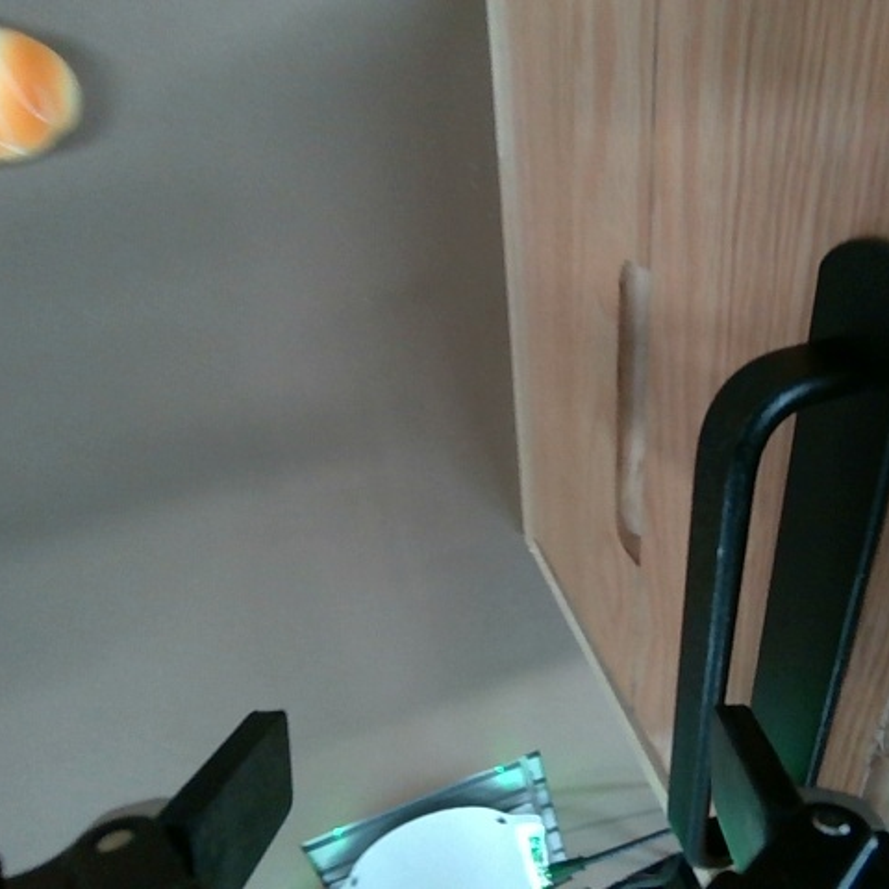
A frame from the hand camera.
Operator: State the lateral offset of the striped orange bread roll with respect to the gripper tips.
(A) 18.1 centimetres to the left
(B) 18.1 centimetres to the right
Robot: (A)
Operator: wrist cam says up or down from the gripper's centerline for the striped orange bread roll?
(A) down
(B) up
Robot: (B)
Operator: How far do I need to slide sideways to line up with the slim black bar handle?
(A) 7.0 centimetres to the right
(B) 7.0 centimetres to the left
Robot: (A)
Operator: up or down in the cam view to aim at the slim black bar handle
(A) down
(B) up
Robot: (B)
